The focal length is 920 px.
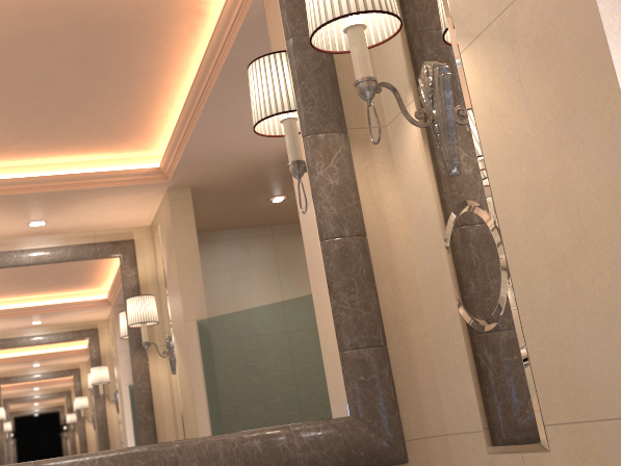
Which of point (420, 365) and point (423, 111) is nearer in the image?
point (423, 111)

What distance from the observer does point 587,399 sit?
139cm

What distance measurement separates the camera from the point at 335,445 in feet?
5.70

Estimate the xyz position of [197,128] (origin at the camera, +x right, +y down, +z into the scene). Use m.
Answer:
(-0.23, -0.21, 1.84)

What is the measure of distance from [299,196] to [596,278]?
27.0 inches

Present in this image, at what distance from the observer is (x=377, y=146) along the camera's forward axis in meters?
1.96

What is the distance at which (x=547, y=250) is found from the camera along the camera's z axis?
1445 millimetres

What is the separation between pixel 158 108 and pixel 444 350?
2.41 feet

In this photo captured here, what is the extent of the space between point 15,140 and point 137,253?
0.32 meters

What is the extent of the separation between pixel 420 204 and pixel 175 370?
1.91 ft

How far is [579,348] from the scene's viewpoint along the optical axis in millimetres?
1393

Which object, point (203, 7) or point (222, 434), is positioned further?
point (203, 7)

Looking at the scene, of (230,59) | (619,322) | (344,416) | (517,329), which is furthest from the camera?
(230,59)

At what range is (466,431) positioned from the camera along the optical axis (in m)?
1.77

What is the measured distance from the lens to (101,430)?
5.40 feet

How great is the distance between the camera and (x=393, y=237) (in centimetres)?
192

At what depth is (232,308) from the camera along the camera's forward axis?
1766 millimetres

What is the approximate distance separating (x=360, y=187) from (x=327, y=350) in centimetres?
35

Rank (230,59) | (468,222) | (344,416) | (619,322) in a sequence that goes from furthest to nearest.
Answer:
(230,59) → (344,416) → (468,222) → (619,322)

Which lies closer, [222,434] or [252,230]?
[222,434]

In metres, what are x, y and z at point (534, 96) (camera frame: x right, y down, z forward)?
(0.34, -0.21, 1.43)

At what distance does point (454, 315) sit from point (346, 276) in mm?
216

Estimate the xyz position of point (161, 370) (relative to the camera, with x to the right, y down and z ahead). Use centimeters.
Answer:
(-27, 25, 170)
